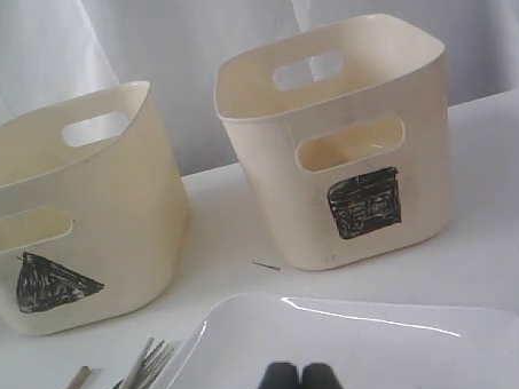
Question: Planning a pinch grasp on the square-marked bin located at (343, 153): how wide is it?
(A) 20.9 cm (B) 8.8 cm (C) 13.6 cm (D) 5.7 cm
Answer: C

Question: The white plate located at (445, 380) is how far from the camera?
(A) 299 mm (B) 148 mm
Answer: A

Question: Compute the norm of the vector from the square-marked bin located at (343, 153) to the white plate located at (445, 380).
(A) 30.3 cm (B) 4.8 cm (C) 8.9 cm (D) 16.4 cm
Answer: A

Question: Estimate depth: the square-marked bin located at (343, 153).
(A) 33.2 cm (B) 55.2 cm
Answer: B

